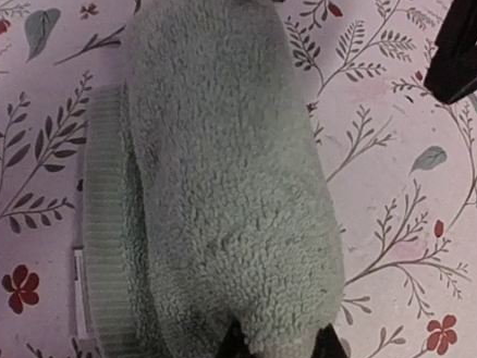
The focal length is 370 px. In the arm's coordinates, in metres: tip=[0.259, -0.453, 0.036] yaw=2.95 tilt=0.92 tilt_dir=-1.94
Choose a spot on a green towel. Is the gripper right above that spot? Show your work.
Green towel: at (211, 230)
Where the gripper would land: (261, 332)
Offset right in the picture ≈ -0.021 m
Offset up in the picture ≈ 0.025 m
Picture right, in the arm's axes = (cos(yaw), sin(yaw)) = (cos(2.95), sin(2.95)) = (-0.982, 0.190)
Picture up, in the arm's axes = (-sin(yaw), cos(yaw)) = (-0.190, -0.982)
Move = offset right * picture right + offset up * picture up = -0.021 * (-0.982, 0.190) + 0.025 * (-0.190, -0.982) = (0.016, -0.029) m
Goal = tip + move = (0.259, -0.453) + (0.016, -0.029) = (0.275, -0.482) m
Length of the move = sqrt(0.016^2 + (-0.029)^2) = 0.033 m
Lined up (within 0.02 m)? 0.033 >= 0.02, so no
